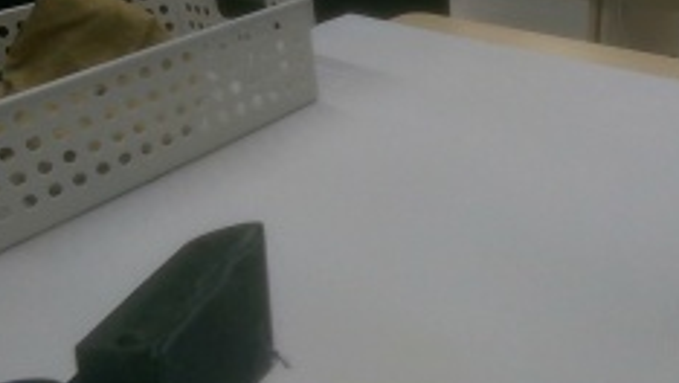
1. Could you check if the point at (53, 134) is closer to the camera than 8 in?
Nope
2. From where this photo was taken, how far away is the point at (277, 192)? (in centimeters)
~39.9 cm
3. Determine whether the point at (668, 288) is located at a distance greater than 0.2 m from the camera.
Yep
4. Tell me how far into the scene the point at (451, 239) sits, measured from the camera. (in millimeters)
~330 mm
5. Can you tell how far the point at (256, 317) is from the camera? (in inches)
~3.5 in
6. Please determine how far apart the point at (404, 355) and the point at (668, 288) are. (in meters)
~0.126 m
